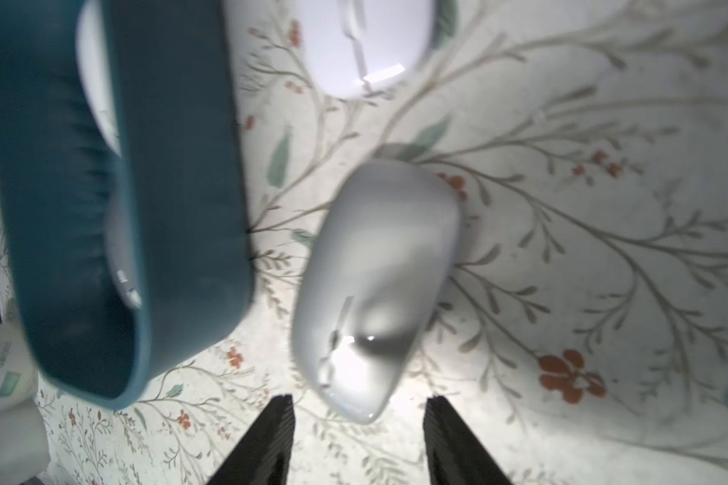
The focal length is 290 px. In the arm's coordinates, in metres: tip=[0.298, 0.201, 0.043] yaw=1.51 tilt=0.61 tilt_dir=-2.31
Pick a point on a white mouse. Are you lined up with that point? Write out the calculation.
White mouse: at (95, 94)
Spot straight below the gripper: (390, 382)
Error right in the picture ≈ -0.191 m
Error up in the picture ≈ 0.132 m
Picture right, in the arm's axes = (cos(yaw), sin(yaw)) = (cos(1.51), sin(1.51)) = (0.061, 0.998)
Picture up, in the arm's axes = (-sin(yaw), cos(yaw)) = (-0.998, 0.061)
Move = error right × picture right + error up × picture up = -0.191 × (0.061, 0.998) + 0.132 × (-0.998, 0.061) = (-0.143, -0.183) m
New position = tip + move = (0.298, 0.201) + (-0.143, -0.183) = (0.155, 0.018) m
Length of the move = √((-0.143)² + (-0.183)²) = 0.232 m
Lined up (within 0.02 m)? 0.232 ≥ 0.02, so no
